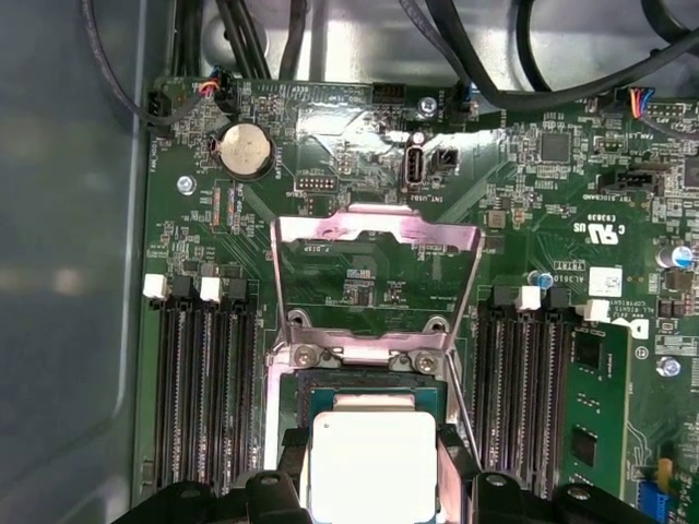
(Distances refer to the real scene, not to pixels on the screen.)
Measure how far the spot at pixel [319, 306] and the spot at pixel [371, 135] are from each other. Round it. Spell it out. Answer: seven centimetres
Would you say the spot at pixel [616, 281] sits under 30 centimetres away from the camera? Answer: yes
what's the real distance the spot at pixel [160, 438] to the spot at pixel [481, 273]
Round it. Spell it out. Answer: fourteen centimetres
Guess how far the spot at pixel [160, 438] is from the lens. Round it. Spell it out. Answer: seventeen centimetres
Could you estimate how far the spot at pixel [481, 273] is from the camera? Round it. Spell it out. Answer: seventeen centimetres
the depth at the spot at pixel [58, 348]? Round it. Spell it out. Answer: thirteen centimetres
